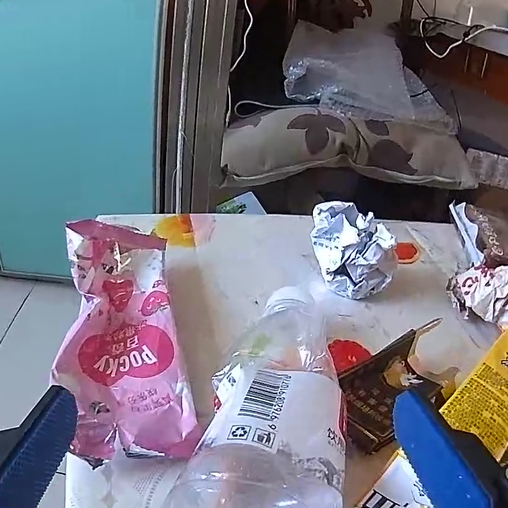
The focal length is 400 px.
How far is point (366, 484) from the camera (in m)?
0.172
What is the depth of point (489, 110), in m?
1.065
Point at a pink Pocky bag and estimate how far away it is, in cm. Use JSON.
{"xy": [127, 349], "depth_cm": 20.5}
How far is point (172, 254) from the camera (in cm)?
30.4
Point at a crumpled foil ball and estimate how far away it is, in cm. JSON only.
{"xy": [354, 250], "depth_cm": 25.8}
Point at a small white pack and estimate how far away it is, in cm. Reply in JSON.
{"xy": [396, 505], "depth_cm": 13.9}
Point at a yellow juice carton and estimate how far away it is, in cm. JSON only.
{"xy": [497, 389], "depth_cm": 15.2}
